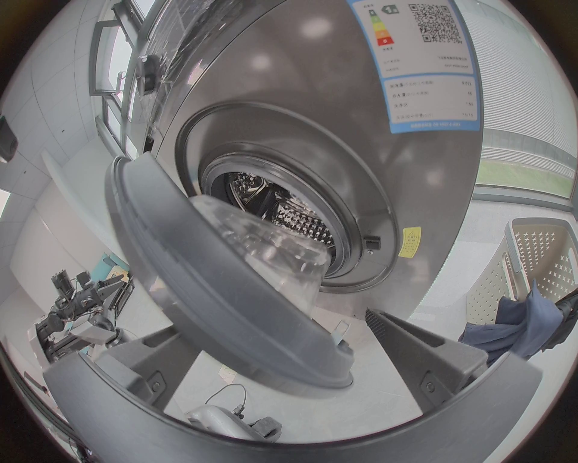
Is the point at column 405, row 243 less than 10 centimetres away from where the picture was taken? no
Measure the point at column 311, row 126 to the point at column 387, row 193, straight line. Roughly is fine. 9 centimetres
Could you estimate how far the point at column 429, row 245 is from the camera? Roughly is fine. 14 centimetres
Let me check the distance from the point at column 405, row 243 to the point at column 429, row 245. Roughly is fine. 3 centimetres
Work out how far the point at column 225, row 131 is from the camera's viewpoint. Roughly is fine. 15 centimetres
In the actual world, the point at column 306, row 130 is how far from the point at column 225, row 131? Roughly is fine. 10 centimetres
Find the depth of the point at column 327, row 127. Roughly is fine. 11 centimetres
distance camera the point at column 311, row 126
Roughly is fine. 11 centimetres
